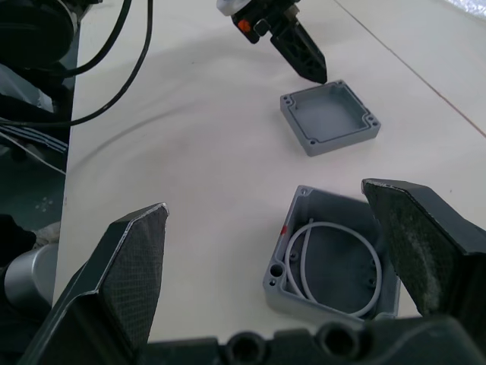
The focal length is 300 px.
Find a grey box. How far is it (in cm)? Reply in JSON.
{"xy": [328, 118], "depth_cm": 29.9}
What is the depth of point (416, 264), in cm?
7.3
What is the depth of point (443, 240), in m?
0.063
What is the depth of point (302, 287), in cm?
19.0
